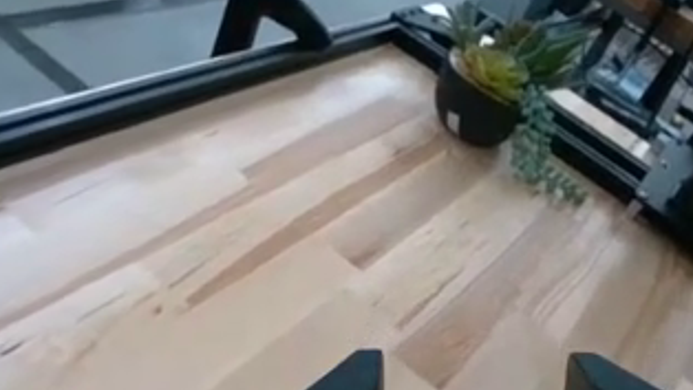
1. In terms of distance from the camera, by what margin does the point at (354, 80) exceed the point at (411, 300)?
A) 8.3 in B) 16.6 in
A) 8.3 in
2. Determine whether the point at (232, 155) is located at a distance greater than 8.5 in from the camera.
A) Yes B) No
A) Yes
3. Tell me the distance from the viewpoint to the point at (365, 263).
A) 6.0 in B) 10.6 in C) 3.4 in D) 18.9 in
D) 18.9 in
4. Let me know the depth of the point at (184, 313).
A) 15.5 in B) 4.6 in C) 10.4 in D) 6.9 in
A) 15.5 in
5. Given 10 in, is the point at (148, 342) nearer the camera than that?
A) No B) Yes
A) No
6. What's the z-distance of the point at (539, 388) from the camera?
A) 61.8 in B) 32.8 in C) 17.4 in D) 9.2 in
C) 17.4 in
